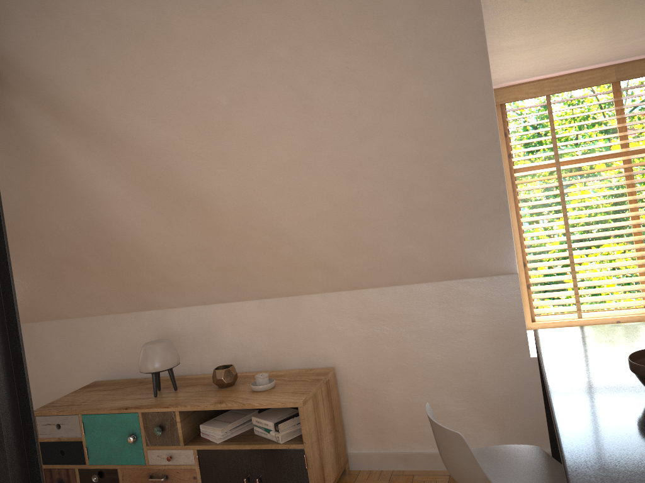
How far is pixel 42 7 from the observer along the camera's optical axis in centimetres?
193

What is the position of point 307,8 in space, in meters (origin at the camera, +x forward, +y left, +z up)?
(1.85, 0.05, 0.70)

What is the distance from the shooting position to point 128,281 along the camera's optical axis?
346 centimetres

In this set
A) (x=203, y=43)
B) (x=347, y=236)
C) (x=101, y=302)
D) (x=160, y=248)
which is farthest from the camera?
(x=101, y=302)

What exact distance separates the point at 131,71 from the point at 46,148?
70 centimetres

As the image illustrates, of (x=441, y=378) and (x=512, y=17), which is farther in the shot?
(x=441, y=378)

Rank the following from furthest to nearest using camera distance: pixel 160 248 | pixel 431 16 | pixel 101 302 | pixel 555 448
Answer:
pixel 101 302 > pixel 160 248 > pixel 555 448 > pixel 431 16

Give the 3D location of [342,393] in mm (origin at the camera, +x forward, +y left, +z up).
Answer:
(3370, -124, -1062)

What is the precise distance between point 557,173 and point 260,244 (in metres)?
1.88

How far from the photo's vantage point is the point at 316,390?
3018mm

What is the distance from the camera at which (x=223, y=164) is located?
2511 mm

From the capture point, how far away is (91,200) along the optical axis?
111 inches

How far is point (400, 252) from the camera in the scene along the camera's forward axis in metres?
2.96

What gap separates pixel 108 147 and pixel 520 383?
8.02 ft

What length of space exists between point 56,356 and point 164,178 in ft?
7.14

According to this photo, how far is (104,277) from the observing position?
136 inches

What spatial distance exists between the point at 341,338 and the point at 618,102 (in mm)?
2227

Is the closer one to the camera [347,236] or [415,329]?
[347,236]

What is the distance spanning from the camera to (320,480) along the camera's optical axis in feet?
9.49

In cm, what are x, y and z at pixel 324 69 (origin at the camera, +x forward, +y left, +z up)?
(205, -1, 54)

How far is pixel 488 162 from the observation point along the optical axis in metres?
2.36

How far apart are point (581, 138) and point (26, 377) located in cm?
327

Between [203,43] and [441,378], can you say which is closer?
[203,43]
